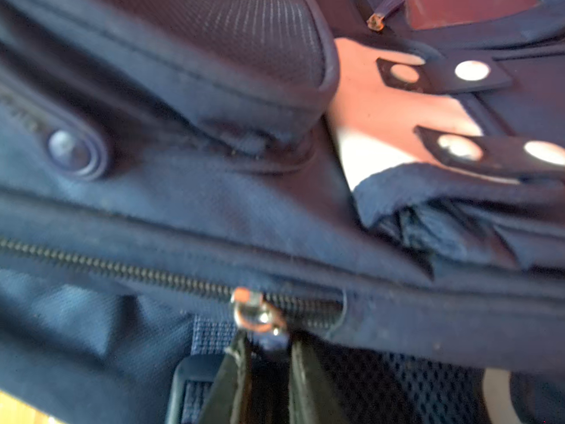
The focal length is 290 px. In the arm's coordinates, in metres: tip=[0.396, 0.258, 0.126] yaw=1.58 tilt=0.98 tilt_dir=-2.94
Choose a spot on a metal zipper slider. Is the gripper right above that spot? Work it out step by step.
Metal zipper slider: pixel (255, 314)
Where the gripper would land: (267, 342)
Error right in the image ≈ 0.004 m
Error up in the image ≈ 0.006 m
Image right, in the arm's axes = (cos(yaw), sin(yaw)) = (cos(1.58), sin(1.58)) = (-0.009, 1.000)
Image up, in the arm's axes = (-sin(yaw), cos(yaw)) = (-1.000, -0.009)
Move = error right · image right + error up · image up = 0.004 · (-0.009, 1.000) + 0.006 · (-1.000, -0.009) = (-0.006, 0.004) m
New position = tip + move = (0.396, 0.258) + (-0.006, 0.004) = (0.390, 0.262) m
Distance to move = √((-0.006)² + 0.004²) = 0.007 m
Lined up (within 0.02 m)? 0.007 < 0.02, so yes
